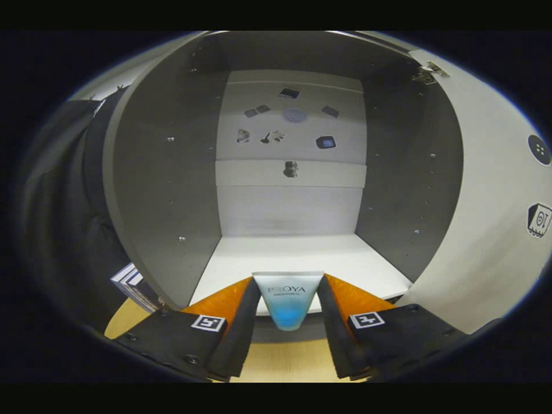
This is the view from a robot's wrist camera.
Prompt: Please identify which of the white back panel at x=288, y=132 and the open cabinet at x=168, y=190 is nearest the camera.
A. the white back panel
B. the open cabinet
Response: B. the open cabinet

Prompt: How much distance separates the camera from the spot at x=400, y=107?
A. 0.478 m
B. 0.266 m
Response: B. 0.266 m

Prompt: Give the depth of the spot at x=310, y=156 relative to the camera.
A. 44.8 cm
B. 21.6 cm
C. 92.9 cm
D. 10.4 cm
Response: A. 44.8 cm

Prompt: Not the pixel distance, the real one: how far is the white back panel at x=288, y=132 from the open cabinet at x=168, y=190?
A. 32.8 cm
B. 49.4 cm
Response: A. 32.8 cm

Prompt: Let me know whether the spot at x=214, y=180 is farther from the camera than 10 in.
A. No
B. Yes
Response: B. Yes

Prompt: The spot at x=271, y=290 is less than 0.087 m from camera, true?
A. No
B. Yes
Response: A. No

